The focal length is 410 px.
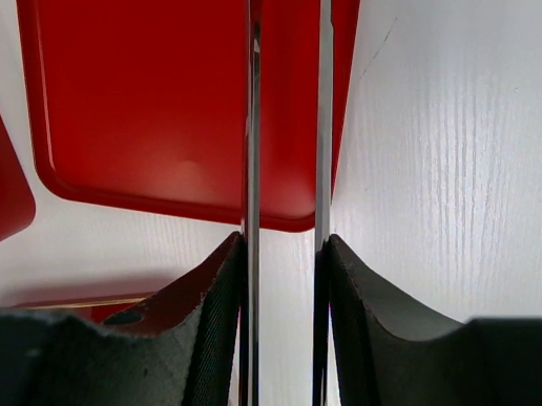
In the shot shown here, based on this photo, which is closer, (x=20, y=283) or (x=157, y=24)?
(x=157, y=24)

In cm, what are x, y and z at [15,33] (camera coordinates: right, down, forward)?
(-15.2, -10.1, 24.8)

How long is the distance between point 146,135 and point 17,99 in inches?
3.43

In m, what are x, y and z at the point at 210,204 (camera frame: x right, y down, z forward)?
(-0.038, 0.001, 0.260)

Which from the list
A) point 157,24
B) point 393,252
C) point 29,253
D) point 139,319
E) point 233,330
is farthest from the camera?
point 29,253

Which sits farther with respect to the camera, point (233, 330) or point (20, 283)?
point (20, 283)

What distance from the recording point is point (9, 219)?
0.26 m

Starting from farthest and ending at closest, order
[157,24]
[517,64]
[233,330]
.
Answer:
1. [157,24]
2. [517,64]
3. [233,330]

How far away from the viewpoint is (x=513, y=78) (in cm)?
20.9

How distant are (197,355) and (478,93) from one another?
0.688ft

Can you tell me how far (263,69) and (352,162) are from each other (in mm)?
73

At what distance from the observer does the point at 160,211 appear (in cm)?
26.9

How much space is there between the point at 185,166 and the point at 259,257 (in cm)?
7.5

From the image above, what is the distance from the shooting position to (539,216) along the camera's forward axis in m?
0.23

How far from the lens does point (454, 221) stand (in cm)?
24.0

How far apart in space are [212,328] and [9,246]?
10.99 inches

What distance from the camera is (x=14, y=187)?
0.884ft

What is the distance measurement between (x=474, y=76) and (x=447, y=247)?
3.97 inches

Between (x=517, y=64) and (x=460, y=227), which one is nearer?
(x=517, y=64)

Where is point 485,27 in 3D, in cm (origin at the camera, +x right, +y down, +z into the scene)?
(11.1, -9.1, 20.4)

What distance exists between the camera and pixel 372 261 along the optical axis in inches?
10.13

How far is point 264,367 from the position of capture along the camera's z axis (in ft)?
0.98

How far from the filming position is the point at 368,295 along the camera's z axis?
8.9 centimetres
